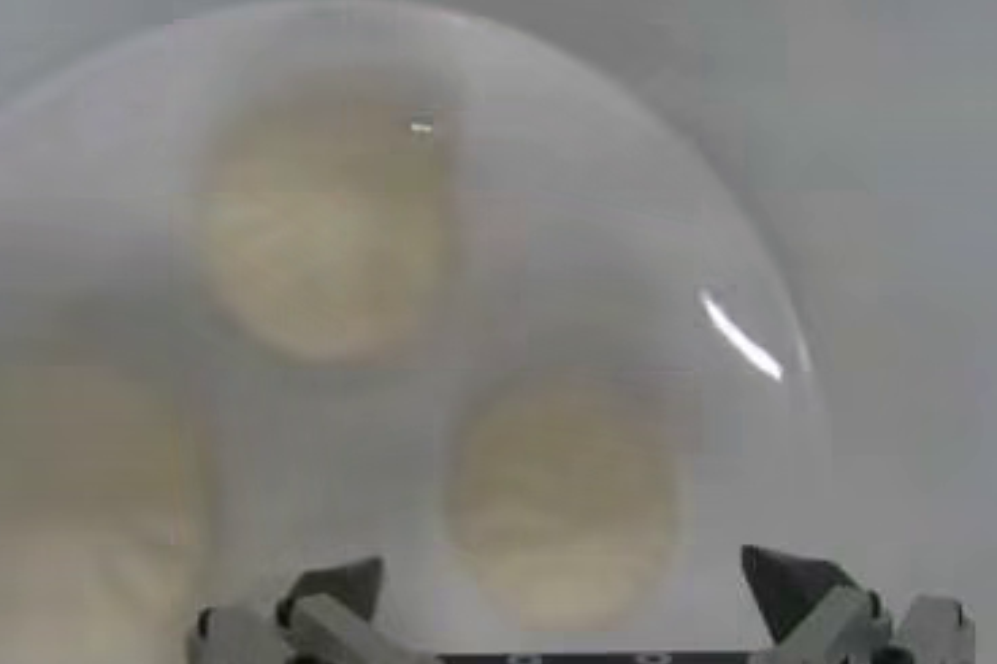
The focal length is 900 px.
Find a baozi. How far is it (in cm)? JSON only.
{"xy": [564, 500], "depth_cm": 31.9}
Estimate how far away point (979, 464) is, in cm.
39.5
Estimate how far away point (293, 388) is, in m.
0.289
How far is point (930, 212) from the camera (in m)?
0.394
